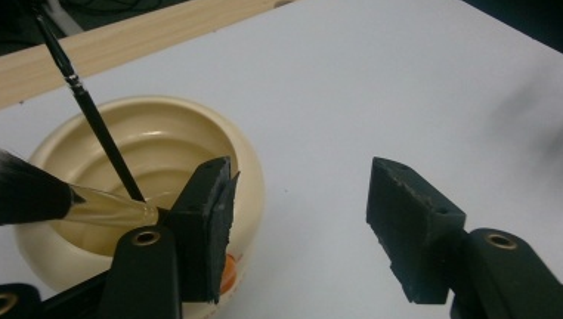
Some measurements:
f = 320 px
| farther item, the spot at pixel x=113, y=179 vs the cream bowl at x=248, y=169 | spot at pixel x=113, y=179 |
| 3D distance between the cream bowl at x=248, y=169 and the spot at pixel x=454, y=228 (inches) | 3.5 |
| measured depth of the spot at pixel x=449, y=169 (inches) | 11.8 |
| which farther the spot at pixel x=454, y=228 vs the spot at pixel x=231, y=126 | spot at pixel x=231, y=126 |
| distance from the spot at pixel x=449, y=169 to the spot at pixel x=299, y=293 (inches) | 7.4 |
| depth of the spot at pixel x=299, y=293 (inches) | 8.2 |
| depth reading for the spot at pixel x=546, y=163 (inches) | 12.9 |
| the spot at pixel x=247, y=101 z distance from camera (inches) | 12.0 |
